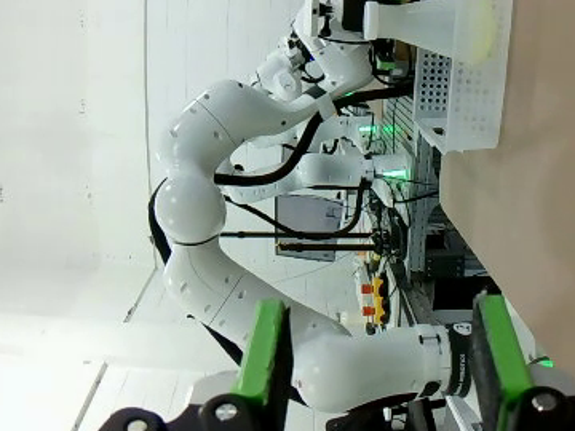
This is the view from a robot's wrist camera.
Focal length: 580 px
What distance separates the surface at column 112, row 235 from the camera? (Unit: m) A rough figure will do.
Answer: roughly 4.36 meters
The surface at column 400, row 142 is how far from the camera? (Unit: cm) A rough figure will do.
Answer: roughly 209 centimeters
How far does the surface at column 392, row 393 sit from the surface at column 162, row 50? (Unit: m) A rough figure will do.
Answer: roughly 3.54 meters
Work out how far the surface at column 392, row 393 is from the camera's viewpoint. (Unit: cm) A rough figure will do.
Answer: roughly 86 centimeters
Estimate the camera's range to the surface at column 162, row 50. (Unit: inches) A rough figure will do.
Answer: roughly 154 inches
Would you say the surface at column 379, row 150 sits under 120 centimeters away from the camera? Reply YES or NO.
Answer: NO
